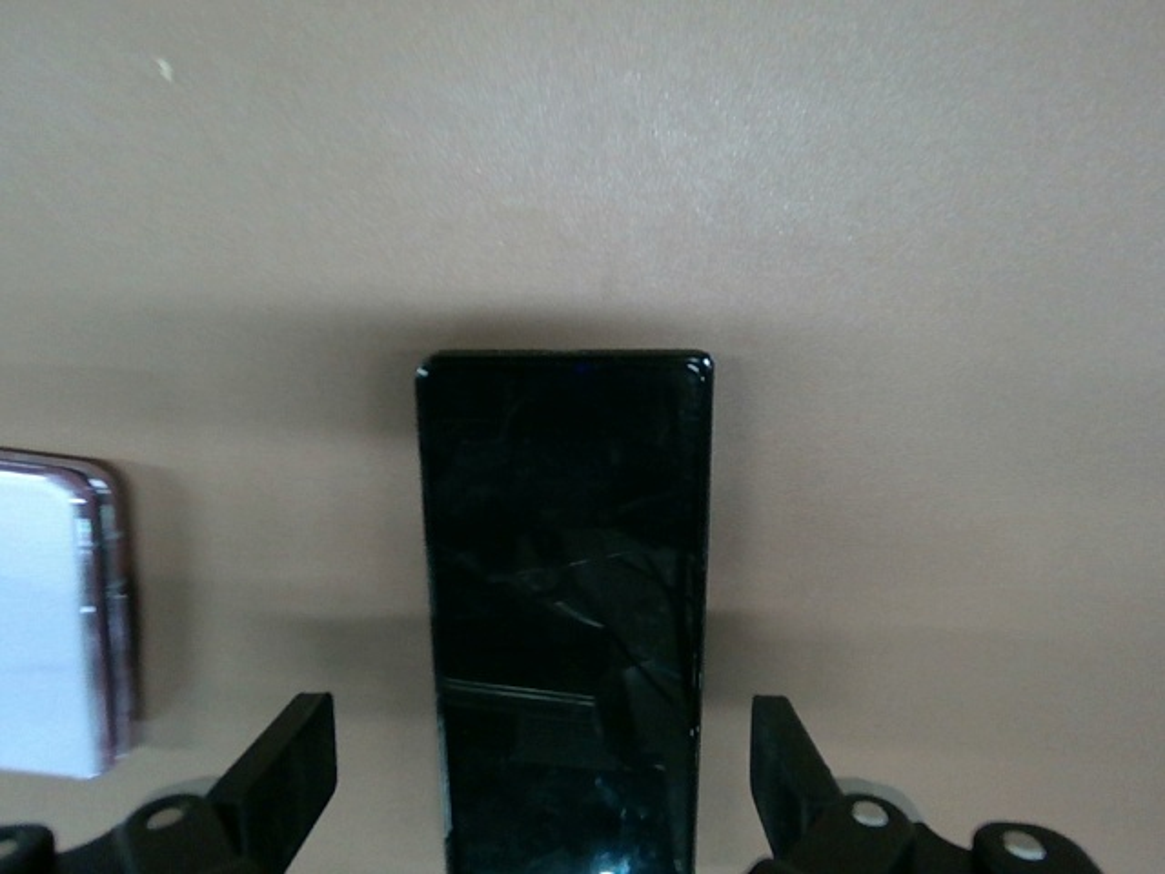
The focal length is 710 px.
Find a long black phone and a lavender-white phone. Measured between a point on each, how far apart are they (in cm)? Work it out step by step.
Long black phone: pixel (565, 603), depth: about 17.2 cm
Lavender-white phone: pixel (57, 610), depth: about 17.5 cm
Offset across the image: about 12.7 cm
Depth offset = 17.5 - 17.2 = 0.3 cm
Total distance = sqrt(offset across the image^2 + depth offset^2) = sqrt(12.7^2 + 0.3^2) = 12.7 cm
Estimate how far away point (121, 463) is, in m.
0.181
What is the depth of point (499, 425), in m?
0.163
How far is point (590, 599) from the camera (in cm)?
17.2
